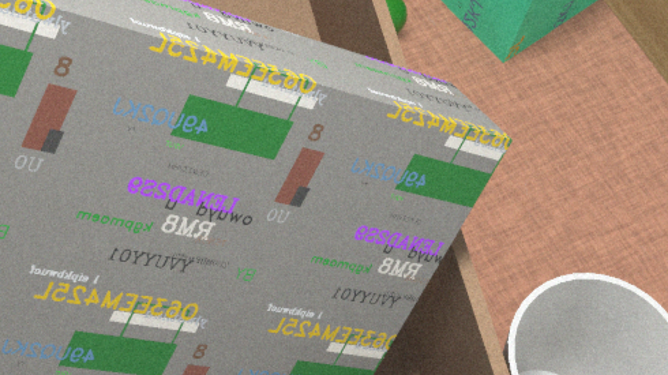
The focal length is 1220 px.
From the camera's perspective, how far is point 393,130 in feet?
1.648

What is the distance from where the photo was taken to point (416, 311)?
67.1cm

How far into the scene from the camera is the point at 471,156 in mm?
530

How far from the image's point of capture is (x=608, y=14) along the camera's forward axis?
0.824 m

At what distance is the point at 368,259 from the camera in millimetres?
537

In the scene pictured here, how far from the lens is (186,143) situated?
0.460 metres

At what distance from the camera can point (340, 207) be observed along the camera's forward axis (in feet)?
1.684

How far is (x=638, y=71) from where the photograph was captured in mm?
805
